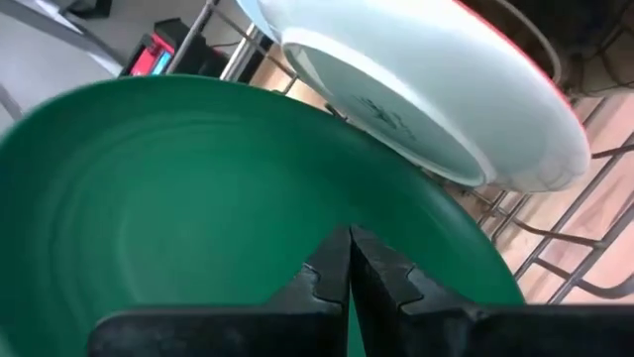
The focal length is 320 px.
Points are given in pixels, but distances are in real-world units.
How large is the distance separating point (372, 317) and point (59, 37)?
2.08 metres

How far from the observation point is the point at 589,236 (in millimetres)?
246

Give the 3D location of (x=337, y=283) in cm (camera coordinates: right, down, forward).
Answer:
(0.4, 2.1, 6.5)

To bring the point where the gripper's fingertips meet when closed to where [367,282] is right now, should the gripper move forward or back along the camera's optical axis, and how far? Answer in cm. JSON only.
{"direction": "back", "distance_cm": 3.1}

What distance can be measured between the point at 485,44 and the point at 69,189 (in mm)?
182

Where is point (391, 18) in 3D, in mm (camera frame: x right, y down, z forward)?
(26, -59, 115)

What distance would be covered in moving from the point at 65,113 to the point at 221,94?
8.7 centimetres

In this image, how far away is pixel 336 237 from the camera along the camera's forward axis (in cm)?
9.2

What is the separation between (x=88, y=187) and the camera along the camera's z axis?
0.503 feet

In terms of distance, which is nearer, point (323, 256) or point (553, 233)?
point (323, 256)

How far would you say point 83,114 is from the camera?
0.15 metres

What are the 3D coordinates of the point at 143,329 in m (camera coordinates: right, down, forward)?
(-0.019, 0.016, 0.035)

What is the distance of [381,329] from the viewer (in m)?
0.07

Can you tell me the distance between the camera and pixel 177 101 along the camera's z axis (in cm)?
19.1

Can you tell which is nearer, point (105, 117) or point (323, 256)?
point (323, 256)

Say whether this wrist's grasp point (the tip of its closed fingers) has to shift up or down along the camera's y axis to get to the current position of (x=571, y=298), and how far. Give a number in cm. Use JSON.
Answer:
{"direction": "down", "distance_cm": 7.2}

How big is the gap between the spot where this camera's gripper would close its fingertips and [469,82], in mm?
74

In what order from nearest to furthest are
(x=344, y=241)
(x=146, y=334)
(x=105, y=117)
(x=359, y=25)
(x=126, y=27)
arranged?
1. (x=146, y=334)
2. (x=344, y=241)
3. (x=359, y=25)
4. (x=105, y=117)
5. (x=126, y=27)

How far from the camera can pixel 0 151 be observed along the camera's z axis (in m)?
0.12

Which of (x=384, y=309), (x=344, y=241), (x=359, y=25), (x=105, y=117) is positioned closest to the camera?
(x=384, y=309)

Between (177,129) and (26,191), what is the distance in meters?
0.08

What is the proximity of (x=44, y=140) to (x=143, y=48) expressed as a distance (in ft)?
3.73

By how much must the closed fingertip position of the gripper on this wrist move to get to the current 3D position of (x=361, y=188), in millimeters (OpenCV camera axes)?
(23, -13, 145)

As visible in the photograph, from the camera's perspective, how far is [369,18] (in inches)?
4.79

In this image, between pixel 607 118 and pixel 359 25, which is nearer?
pixel 359 25

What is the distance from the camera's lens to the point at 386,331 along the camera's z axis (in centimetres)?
6.6

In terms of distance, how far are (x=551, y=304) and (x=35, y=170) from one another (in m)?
0.18
